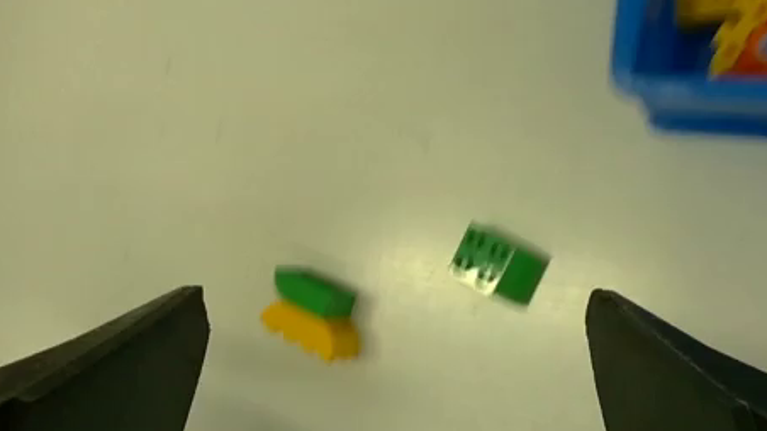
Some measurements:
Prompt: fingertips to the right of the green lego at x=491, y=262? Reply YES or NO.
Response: NO

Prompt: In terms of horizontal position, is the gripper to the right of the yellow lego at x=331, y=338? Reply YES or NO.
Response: YES

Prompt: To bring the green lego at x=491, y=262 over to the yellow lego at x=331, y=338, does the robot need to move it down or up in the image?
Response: down

